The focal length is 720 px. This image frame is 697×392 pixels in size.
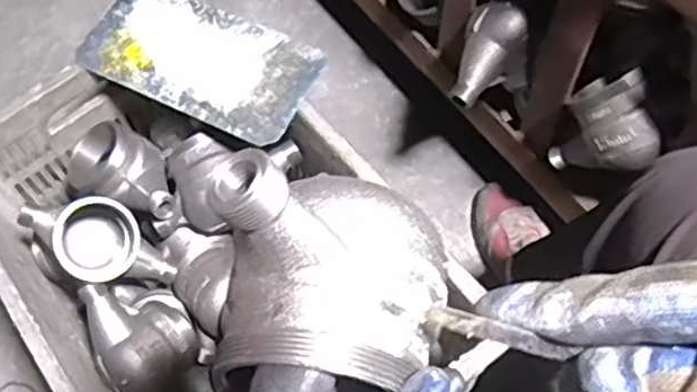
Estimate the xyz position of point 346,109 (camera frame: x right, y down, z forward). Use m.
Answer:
(-0.004, -0.115, 0.972)

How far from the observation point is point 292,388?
0.745 ft

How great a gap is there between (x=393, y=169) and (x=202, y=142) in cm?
31.3

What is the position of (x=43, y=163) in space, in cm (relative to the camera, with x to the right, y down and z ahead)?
(-32.9, -3.5, 74.7)

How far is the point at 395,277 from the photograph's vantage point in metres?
0.25

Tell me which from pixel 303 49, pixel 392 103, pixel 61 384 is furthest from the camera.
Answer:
pixel 392 103

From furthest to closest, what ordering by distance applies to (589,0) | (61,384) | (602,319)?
(589,0), (61,384), (602,319)

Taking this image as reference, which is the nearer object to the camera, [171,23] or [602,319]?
[602,319]

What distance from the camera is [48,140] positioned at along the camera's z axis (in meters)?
0.73

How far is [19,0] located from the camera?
3.565 feet

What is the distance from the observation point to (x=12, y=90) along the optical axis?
102.3 cm

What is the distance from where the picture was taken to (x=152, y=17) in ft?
2.38

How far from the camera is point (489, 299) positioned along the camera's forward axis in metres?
0.25

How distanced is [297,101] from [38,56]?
0.56 m

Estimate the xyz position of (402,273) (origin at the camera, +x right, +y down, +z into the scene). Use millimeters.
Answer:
(19, 27, 253)

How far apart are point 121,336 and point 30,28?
0.63 meters

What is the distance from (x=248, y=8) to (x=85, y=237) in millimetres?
519

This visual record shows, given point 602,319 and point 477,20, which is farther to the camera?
point 477,20

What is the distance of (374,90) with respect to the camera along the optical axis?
3.319ft

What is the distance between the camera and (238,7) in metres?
1.10

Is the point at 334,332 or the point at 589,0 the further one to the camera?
the point at 589,0

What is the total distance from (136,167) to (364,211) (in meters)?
0.51

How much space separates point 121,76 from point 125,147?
7.1cm
